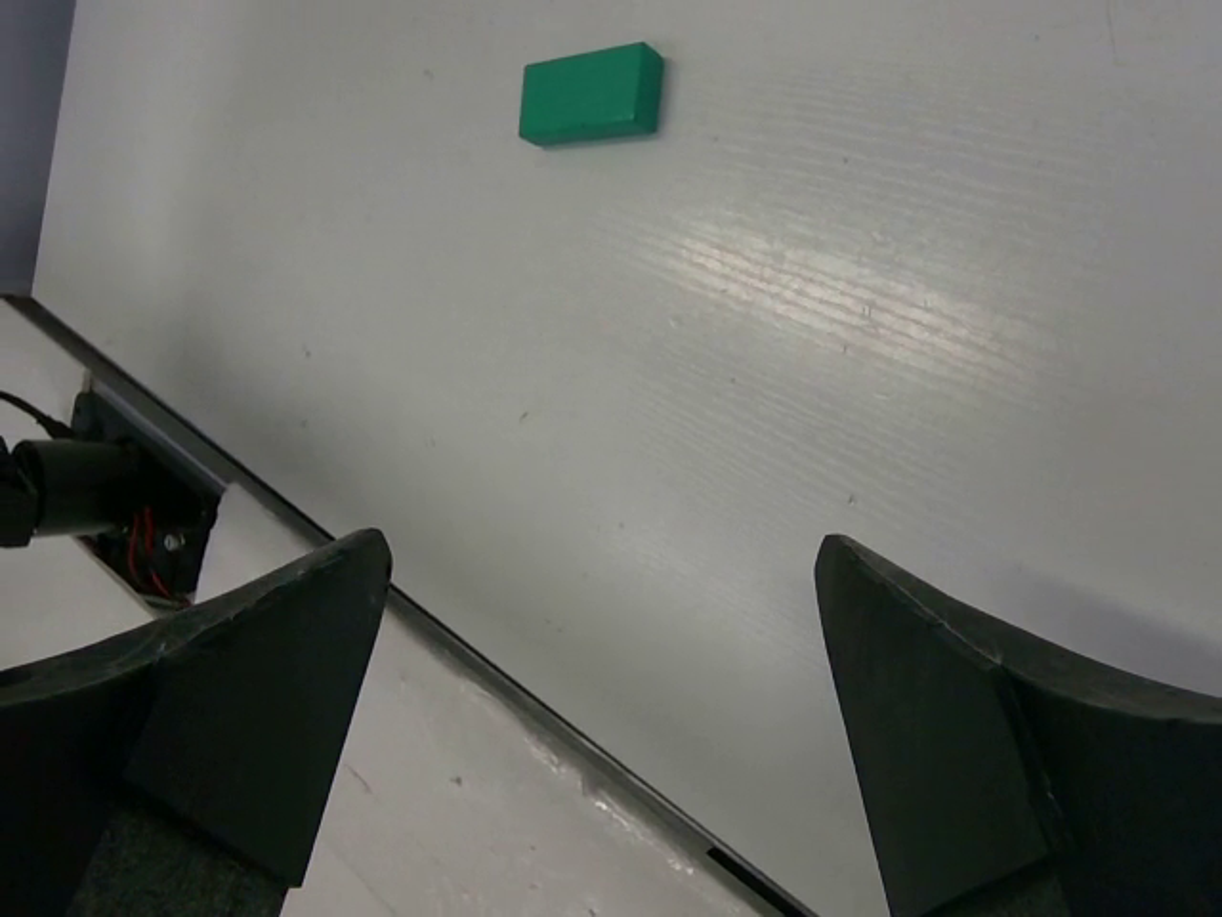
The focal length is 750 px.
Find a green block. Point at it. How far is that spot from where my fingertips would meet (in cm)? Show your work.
Where the fingertips would meet: pixel (598, 549), depth ~ 14.9 cm
Green block: pixel (600, 94), depth ~ 28.6 cm
Ahead = object depth - fingertip depth = 28.6 - 14.9 = 13.7 cm
Right of the fingertips ~ -0.5 cm
Down from the fingertips ~ -15.6 cm
Total distance = sqrt(ahead**2 + right**2 + down**2) = sqrt(13.7**2 + (-0.5)**2 + (-15.6)**2) = 20.8 cm
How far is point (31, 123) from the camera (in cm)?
61.7
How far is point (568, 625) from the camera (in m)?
0.313
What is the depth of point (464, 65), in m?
0.346
